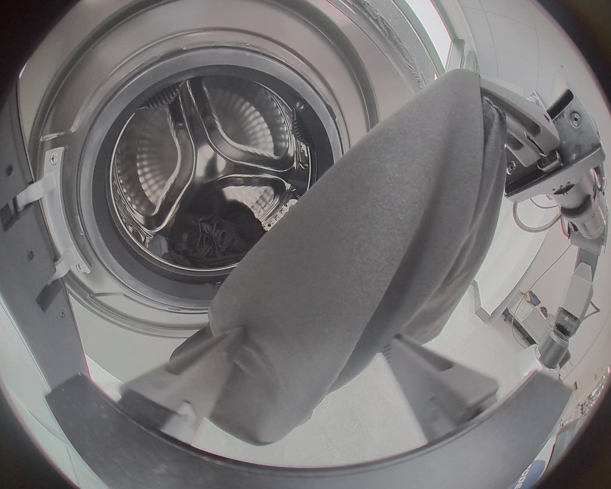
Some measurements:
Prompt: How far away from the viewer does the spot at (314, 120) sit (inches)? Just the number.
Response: 6.4

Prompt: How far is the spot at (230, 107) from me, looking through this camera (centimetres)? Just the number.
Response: 29.9

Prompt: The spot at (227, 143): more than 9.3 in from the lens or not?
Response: Yes

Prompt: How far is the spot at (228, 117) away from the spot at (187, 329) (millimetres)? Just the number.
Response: 448

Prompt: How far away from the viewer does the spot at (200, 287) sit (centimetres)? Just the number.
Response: 23.3

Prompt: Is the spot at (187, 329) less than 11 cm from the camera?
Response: No

